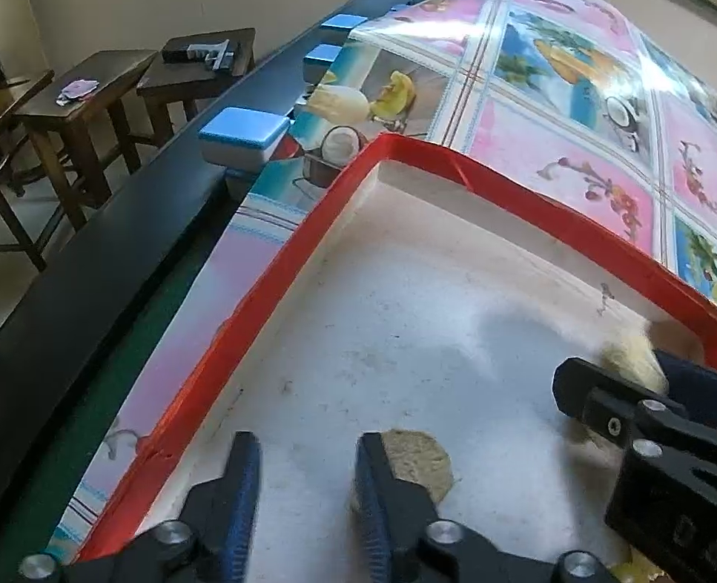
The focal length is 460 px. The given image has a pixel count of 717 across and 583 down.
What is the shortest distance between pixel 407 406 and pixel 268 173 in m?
0.119

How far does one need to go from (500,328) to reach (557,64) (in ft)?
0.662

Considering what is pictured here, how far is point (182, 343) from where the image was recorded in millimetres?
158

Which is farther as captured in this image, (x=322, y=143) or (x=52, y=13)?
(x=52, y=13)

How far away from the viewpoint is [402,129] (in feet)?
0.711

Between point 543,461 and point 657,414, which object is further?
point 543,461

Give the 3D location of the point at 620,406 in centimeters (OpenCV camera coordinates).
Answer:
(7.7, 3.1, 11.5)

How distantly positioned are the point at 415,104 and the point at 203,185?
0.381 feet

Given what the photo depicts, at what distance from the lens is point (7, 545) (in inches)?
4.34

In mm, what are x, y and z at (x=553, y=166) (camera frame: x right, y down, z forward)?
(105, -67, 223)

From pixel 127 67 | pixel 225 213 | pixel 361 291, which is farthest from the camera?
pixel 127 67

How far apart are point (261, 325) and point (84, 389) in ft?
0.268

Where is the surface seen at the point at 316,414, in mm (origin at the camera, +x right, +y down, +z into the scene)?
(-13, 39, 141)

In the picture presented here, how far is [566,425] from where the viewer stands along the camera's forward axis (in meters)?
0.149

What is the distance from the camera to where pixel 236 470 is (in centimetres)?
9.0

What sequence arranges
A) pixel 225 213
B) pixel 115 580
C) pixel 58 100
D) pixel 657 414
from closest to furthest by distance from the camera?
pixel 115 580, pixel 657 414, pixel 225 213, pixel 58 100

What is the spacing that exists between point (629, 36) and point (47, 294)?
493 millimetres

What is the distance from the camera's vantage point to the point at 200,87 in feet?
2.791

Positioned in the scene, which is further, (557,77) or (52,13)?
(52,13)

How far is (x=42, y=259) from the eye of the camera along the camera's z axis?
1.030m

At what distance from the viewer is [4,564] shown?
4.16 inches

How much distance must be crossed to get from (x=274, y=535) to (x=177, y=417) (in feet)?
0.148

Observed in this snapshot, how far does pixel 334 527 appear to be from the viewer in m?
0.121
